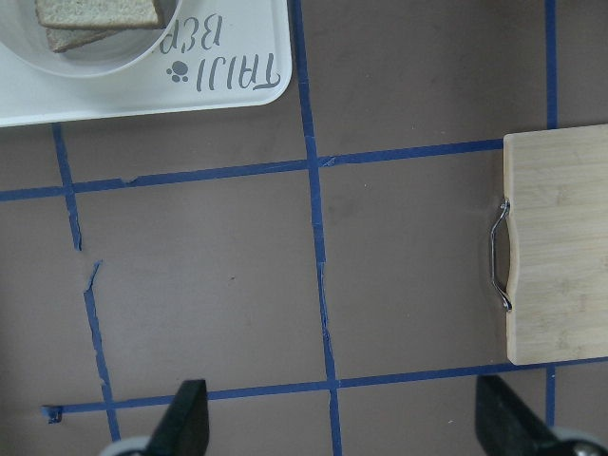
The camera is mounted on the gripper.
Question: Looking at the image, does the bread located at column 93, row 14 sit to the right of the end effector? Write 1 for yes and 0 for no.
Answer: 0

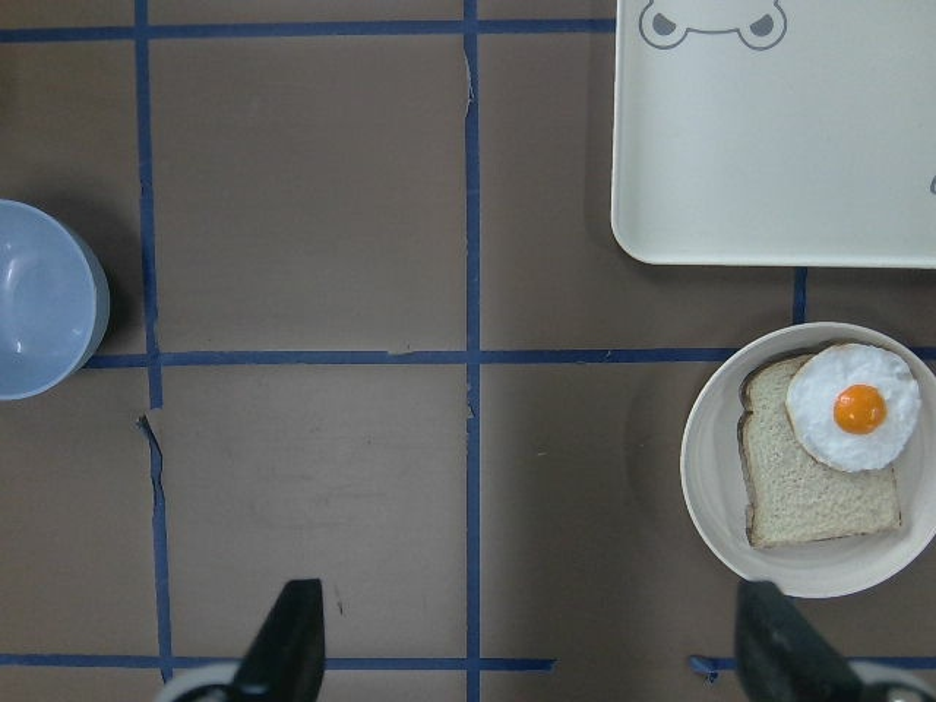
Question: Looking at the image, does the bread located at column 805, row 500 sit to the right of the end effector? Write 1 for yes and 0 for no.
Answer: 1

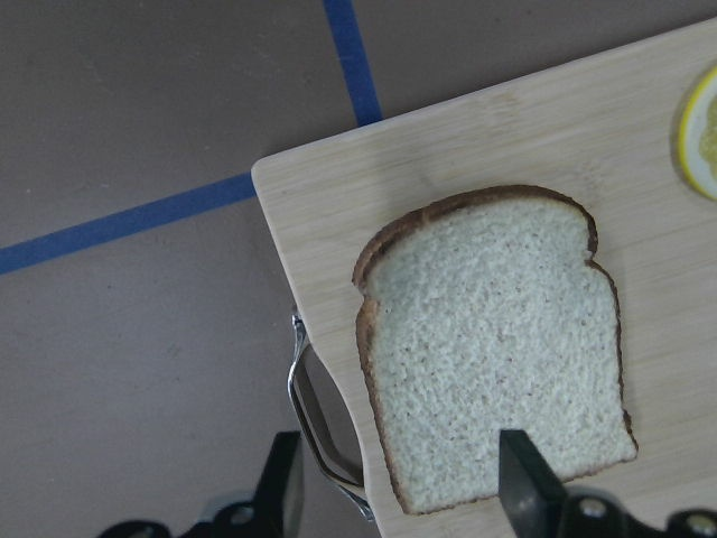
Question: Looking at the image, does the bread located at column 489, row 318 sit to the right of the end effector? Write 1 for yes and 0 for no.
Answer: 1

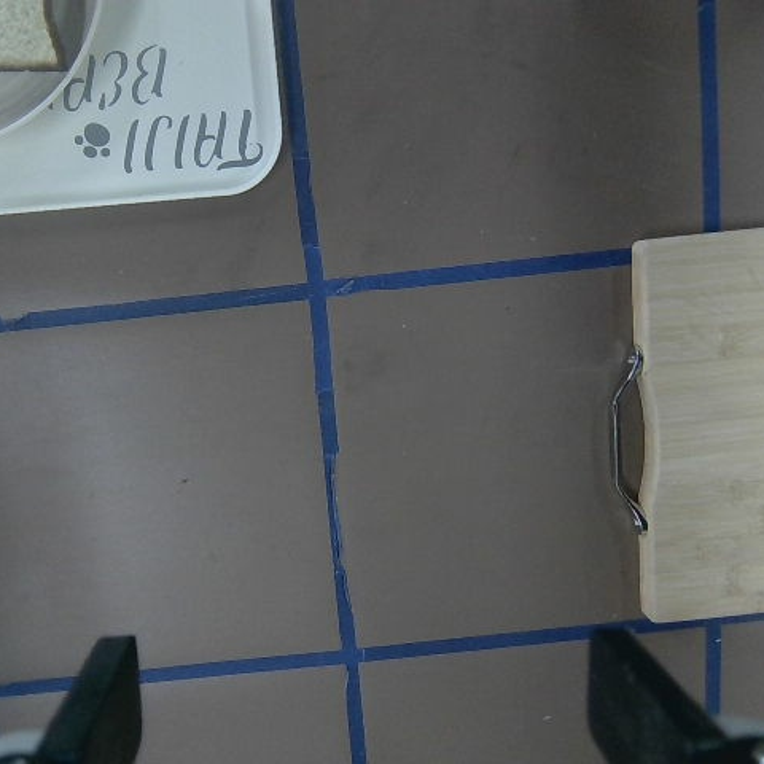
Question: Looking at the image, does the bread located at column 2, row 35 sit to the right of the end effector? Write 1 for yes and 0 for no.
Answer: 0

